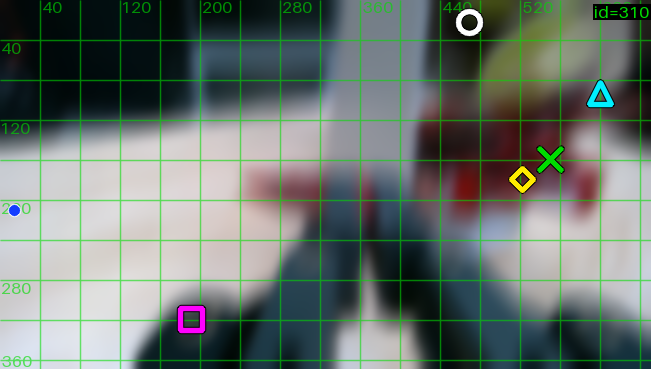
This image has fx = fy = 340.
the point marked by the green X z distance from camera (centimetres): 21
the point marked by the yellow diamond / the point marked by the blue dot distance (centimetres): 36
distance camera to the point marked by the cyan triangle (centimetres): 20
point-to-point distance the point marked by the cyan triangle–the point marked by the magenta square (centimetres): 25
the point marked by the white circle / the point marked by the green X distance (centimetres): 11
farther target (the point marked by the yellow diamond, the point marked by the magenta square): point marked by the yellow diamond
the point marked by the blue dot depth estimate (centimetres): 26
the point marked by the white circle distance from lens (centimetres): 16
